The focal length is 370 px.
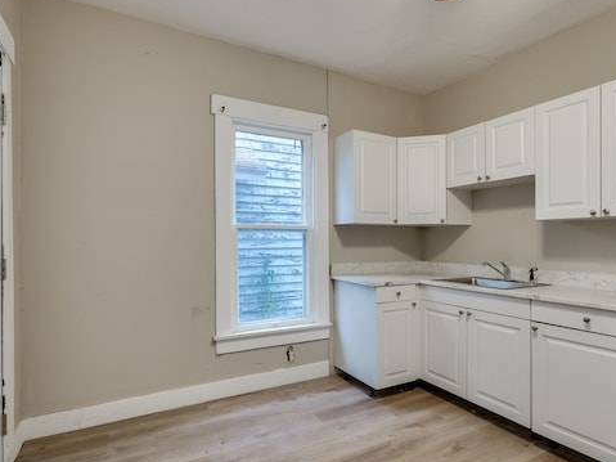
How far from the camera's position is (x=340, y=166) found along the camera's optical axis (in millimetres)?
3362

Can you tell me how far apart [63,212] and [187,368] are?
1.38 meters

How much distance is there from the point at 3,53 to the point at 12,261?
1.12 m

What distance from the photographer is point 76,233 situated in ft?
8.20

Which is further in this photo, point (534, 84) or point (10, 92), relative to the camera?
point (534, 84)

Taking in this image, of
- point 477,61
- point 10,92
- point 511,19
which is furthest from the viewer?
point 477,61

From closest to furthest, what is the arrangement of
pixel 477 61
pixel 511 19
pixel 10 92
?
pixel 10 92
pixel 511 19
pixel 477 61

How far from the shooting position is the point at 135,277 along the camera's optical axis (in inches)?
105

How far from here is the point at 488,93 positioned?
326 cm

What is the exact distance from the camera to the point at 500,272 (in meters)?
3.04

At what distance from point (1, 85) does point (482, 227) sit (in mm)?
3503

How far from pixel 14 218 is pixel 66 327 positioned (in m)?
0.75

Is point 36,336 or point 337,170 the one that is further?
point 337,170

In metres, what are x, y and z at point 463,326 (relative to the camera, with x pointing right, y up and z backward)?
(1.15, -0.70, -2.65)

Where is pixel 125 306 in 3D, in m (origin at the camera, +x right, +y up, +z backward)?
(-1.27, -0.53, -2.62)

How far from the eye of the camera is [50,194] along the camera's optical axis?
96.0 inches

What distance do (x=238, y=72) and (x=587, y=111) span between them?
8.19ft

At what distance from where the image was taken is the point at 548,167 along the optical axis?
242 centimetres

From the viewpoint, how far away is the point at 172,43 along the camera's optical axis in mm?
2812

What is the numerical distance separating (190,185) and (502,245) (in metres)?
2.60

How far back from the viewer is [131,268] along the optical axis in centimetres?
265

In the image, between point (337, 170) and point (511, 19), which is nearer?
point (511, 19)

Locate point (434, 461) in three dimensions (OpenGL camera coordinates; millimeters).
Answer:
(714, -1301, -2036)
